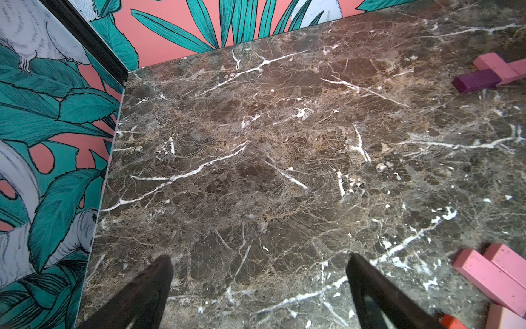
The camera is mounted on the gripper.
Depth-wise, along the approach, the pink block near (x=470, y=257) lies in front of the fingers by 8.7cm.
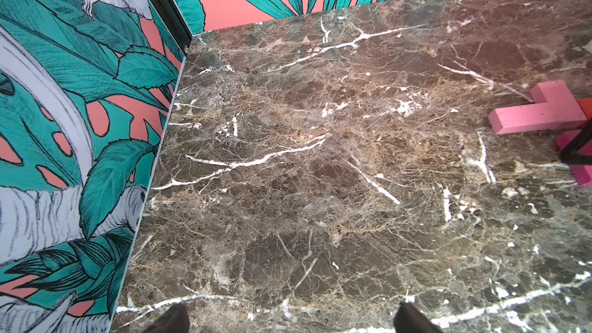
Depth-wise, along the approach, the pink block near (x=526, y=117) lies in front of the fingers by 22.0cm.
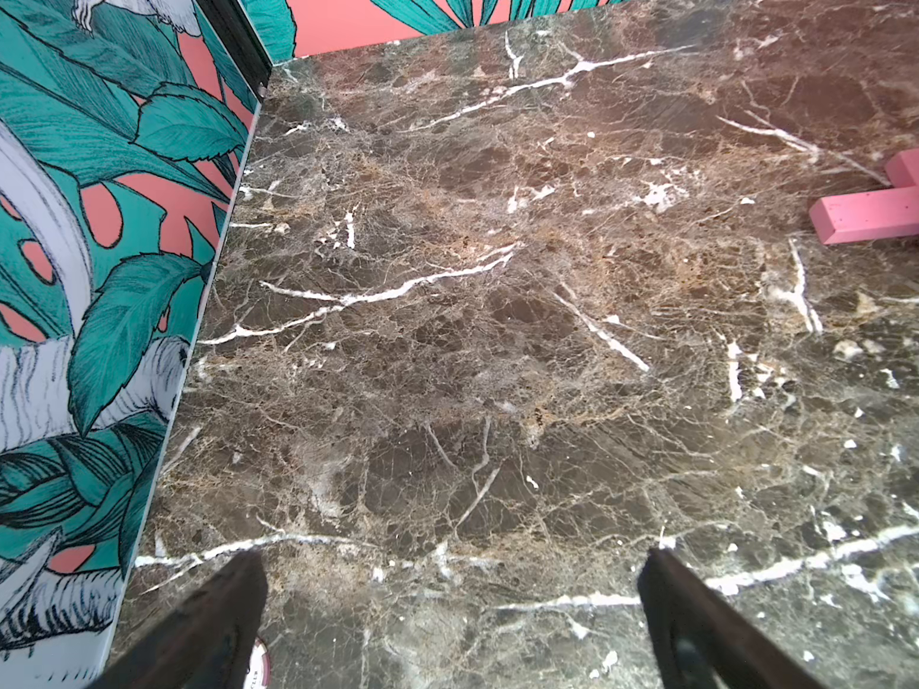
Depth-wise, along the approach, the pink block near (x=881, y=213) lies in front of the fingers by 21.9cm.
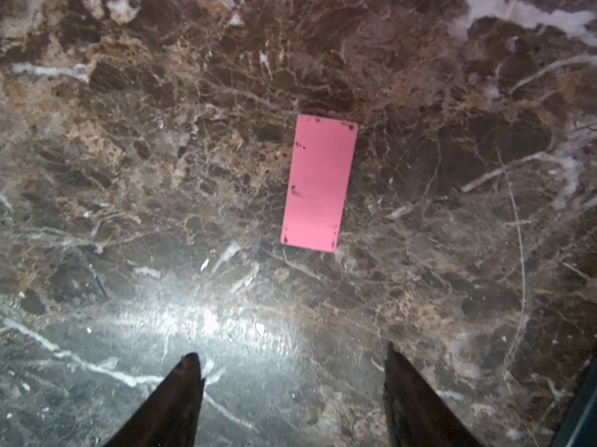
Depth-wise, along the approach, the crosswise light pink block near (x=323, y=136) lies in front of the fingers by 7.0cm.
